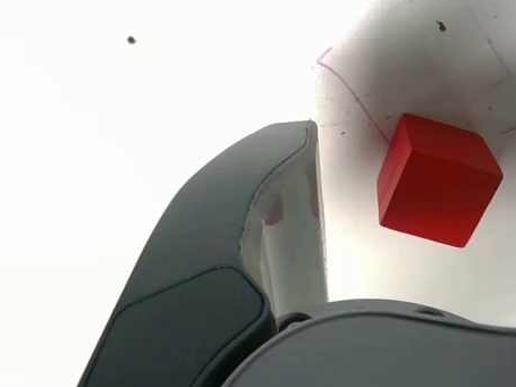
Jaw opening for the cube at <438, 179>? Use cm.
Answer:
Just about 5.1 centimetres.
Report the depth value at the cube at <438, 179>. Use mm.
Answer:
I'd say 182 millimetres.
